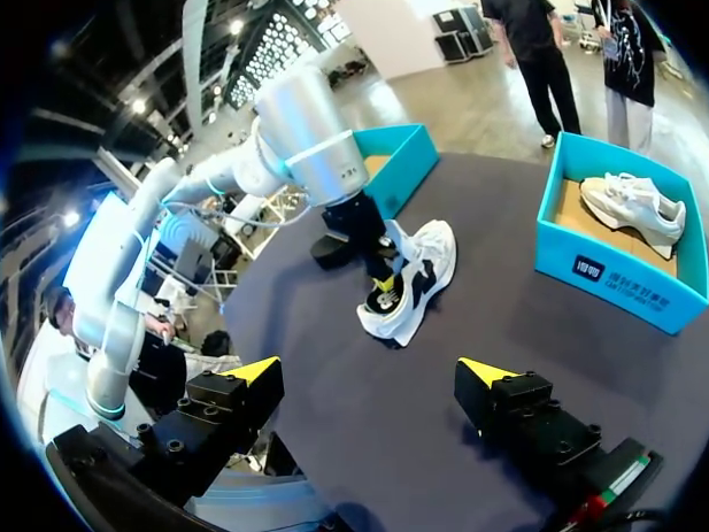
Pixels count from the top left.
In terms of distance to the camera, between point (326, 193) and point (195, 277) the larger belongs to point (195, 277).
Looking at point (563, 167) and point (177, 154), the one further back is point (177, 154).
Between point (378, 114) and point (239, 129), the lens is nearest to point (378, 114).
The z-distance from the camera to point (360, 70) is 5.48 meters.
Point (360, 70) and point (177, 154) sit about 5.90 meters from each other.
